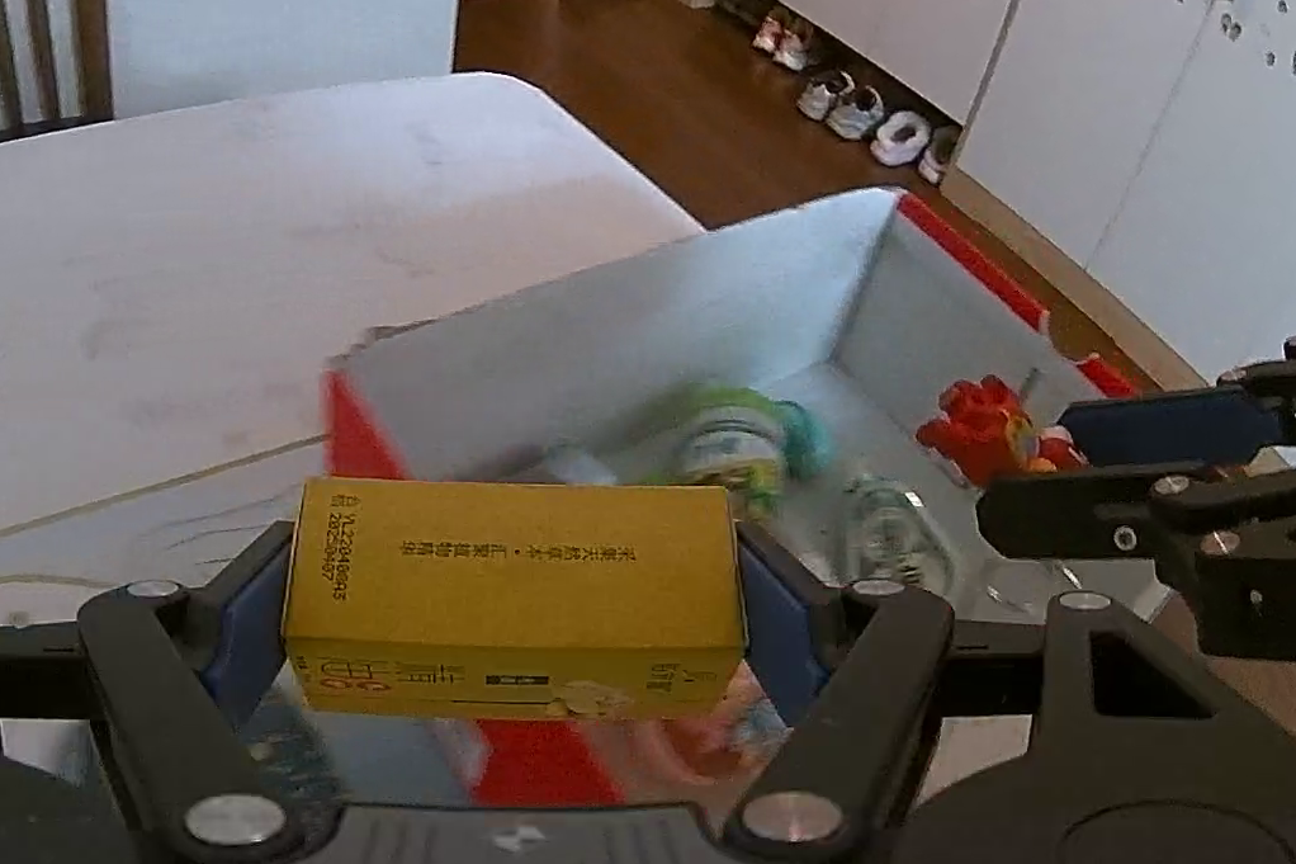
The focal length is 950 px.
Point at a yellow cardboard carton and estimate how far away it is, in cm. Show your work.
Pixel: (514, 589)
Opposite edges: (285, 595), (743, 608)
Size in pixels = sqrt((743 - 285)^2 + (608 - 595)^2) = 458 px
Real size: about 6.5 cm
Distance from the camera = focal length * real size / size in pixels = 950 * 6.5 / 458 = 13.5 cm
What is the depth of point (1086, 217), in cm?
175.7
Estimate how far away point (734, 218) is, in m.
1.952
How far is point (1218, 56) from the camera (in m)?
1.382
